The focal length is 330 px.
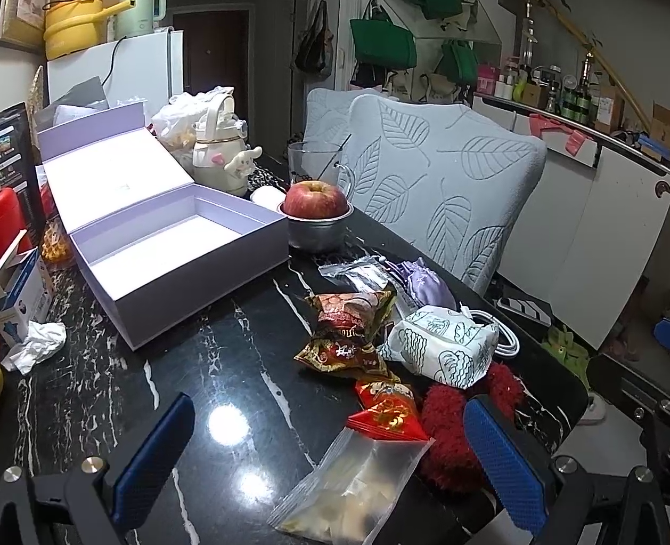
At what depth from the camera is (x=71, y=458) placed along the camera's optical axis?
158 millimetres

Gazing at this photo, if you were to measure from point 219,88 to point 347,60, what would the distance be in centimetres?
158.9

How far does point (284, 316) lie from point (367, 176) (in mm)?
451

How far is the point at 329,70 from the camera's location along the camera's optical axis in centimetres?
200.9

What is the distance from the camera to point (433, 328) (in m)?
0.24

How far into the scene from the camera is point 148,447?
0.07m

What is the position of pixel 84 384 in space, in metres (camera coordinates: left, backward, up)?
(0.227, -0.220, -0.097)

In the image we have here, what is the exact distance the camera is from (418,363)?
23.7cm

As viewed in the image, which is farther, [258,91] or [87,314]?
[258,91]

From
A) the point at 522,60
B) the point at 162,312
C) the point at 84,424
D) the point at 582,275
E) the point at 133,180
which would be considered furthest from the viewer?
the point at 522,60

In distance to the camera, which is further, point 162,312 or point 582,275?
point 582,275

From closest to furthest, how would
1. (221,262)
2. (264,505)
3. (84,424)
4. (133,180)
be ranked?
(264,505) → (84,424) → (221,262) → (133,180)

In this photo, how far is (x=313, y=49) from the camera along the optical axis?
6.540 ft

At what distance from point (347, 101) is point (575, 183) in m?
1.07

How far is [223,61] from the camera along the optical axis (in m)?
3.15

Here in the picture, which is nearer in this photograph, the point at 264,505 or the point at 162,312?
the point at 264,505

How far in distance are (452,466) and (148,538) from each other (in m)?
0.20

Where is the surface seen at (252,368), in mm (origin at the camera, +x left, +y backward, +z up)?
(70, -263, -81)

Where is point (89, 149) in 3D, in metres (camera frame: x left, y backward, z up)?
(0.440, -0.441, 0.236)

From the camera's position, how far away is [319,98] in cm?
106.0

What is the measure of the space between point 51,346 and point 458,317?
391 millimetres

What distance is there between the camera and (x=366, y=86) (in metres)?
1.90

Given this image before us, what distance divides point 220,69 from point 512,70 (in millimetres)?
3191
